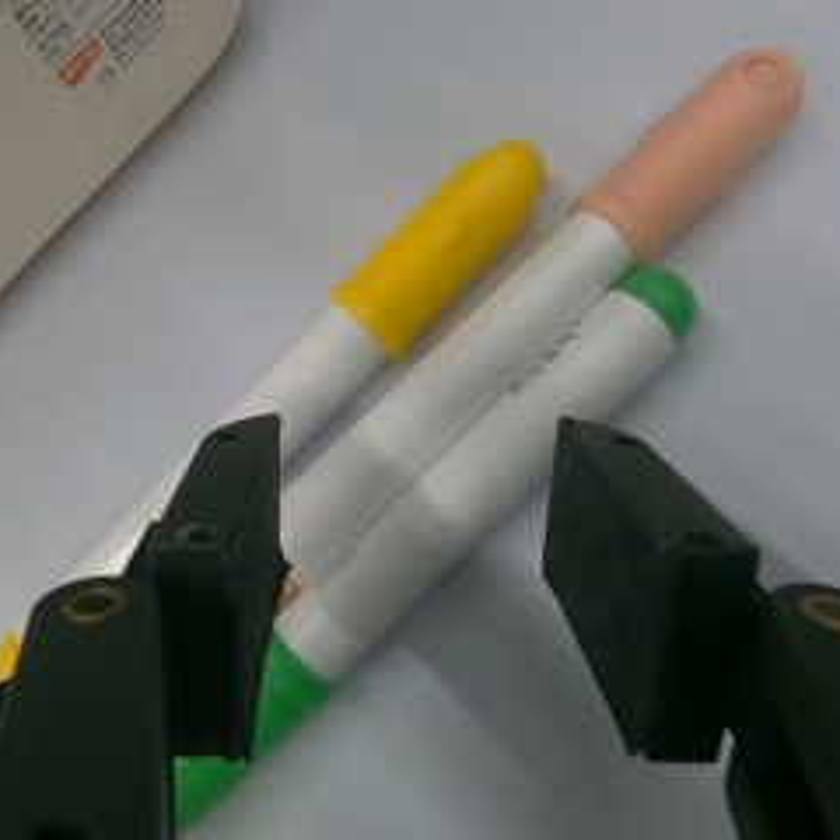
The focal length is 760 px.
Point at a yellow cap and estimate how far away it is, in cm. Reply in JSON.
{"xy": [449, 239], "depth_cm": 13.7}
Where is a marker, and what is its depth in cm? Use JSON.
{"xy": [607, 351], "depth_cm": 12.7}
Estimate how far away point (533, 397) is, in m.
0.13
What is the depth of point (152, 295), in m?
0.16
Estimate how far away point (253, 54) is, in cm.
17.6
